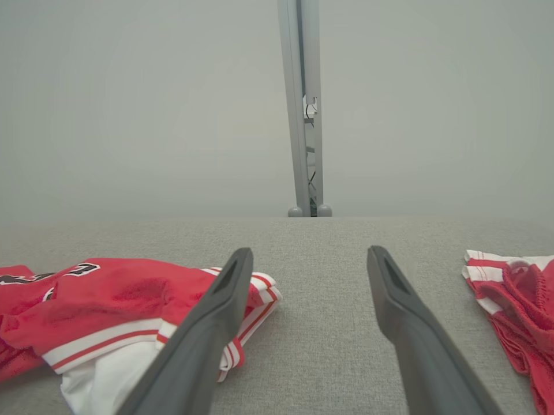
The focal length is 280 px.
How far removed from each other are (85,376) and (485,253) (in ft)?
1.260

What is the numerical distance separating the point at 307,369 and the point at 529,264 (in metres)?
0.203

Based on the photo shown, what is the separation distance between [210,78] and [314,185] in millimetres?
335

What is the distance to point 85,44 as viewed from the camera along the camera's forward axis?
0.655 m

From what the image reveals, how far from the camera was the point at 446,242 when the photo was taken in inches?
13.58

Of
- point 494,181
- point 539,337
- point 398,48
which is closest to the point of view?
point 539,337

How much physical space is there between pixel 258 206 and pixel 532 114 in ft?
2.178

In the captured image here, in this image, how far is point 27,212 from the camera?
88.7 cm

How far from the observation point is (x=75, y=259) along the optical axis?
0.396m

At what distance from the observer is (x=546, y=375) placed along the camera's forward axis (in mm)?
164

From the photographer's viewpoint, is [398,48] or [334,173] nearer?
[398,48]

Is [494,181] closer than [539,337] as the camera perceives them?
No

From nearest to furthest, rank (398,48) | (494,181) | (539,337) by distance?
1. (539,337)
2. (398,48)
3. (494,181)

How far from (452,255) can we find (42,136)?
93.7cm

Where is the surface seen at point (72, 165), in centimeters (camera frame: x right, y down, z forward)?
(-52.7, -10.8, 79.3)

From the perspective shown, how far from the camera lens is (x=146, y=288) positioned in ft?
0.650

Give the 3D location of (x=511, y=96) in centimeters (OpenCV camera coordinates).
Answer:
(48.7, -23.5, 55.9)

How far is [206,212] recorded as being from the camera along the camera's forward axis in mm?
806

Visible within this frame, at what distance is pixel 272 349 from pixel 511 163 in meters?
0.706

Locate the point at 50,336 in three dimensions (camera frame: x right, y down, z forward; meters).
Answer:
(-0.157, 0.090, 0.203)

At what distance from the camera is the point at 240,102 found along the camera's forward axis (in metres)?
0.662

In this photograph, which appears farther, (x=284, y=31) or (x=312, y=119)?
(x=312, y=119)

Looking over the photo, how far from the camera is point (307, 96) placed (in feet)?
2.104
